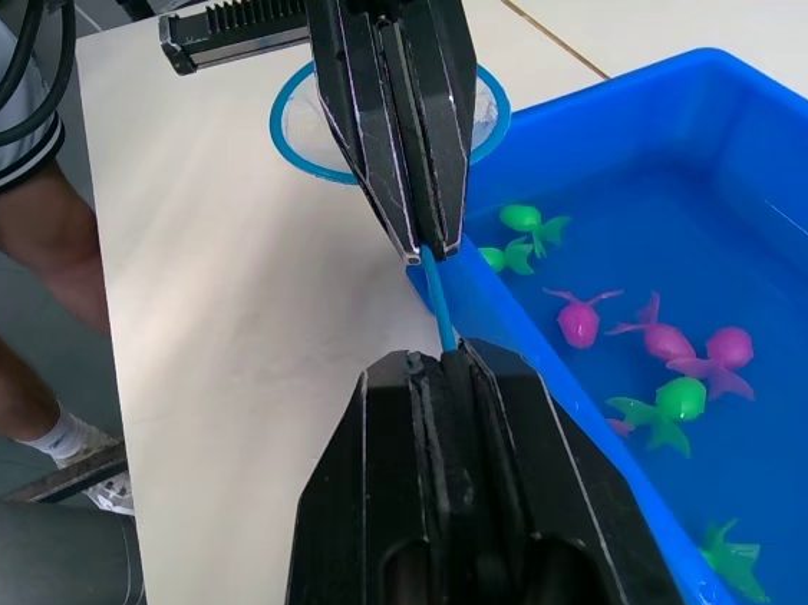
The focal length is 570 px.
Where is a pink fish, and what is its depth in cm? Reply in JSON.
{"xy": [577, 321], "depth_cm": 25.8}
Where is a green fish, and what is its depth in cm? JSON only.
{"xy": [734, 559], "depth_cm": 19.5}
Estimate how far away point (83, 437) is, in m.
0.968
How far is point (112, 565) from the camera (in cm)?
38.5
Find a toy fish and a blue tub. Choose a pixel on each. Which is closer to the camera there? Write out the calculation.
Toy fish: at (731, 350), depth ≈ 24.1 cm
Blue tub: at (705, 182), depth ≈ 31.4 cm
Comparison: 24.1 < 31.4
Closer to the camera: toy fish
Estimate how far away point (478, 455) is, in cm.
7.0
